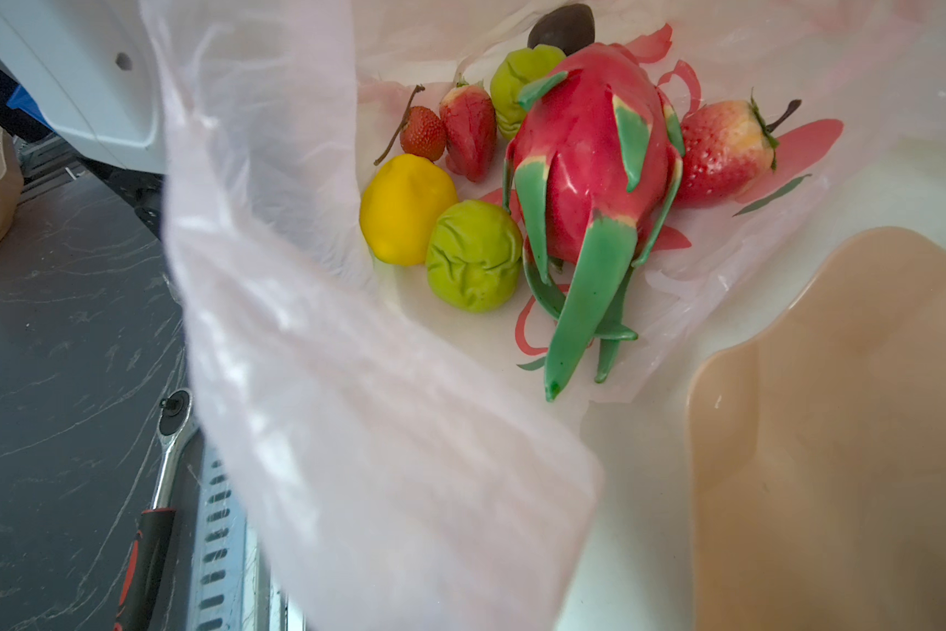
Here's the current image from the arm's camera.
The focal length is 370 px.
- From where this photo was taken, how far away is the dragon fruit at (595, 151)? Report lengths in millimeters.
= 173
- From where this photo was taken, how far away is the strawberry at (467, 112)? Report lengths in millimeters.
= 284
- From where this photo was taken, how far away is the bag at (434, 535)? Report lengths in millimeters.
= 81
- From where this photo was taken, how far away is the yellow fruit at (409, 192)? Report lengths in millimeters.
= 253
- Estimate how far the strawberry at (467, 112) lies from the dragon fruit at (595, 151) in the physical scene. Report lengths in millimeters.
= 147
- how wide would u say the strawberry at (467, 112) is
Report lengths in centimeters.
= 3.8
